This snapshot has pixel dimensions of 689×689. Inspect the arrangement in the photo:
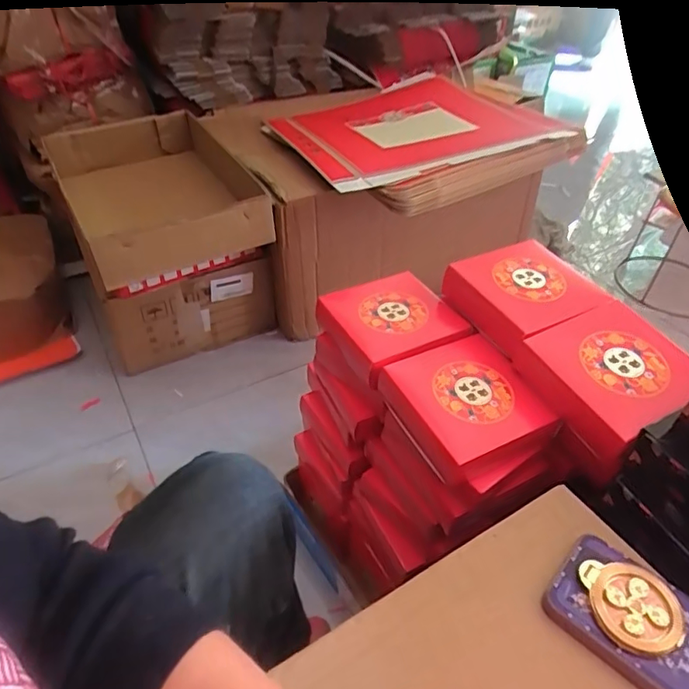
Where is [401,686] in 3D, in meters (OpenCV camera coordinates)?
(0.036, 0.217, 0.329)

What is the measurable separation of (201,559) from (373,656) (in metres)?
0.141

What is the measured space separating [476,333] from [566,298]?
9.9 cm

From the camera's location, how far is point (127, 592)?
0.246 meters

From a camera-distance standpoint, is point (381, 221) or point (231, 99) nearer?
point (381, 221)

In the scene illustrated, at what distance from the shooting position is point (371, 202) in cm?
97.3

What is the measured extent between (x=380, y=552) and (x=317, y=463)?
0.556 ft

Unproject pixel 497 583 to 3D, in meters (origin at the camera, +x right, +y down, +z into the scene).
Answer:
(0.110, 0.171, 0.370)

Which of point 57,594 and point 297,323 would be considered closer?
point 57,594

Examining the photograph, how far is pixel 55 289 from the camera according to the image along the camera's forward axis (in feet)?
3.676

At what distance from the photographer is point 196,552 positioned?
0.384 meters

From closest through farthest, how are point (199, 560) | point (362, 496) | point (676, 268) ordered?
point (199, 560), point (362, 496), point (676, 268)

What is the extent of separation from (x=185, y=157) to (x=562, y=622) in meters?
1.226

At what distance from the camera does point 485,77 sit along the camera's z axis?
7.897ft

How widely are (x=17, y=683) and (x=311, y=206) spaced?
0.885 metres

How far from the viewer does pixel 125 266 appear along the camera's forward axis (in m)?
0.842

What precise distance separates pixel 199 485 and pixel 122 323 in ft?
2.289

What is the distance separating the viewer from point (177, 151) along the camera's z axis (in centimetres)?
122.4

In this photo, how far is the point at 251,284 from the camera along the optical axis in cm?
113.3

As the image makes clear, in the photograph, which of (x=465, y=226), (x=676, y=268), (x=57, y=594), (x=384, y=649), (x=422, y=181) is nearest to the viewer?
(x=57, y=594)

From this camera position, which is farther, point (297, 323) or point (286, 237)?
point (297, 323)

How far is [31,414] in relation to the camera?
1066mm

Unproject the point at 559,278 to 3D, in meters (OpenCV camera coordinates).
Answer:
(0.240, -0.073, 0.580)
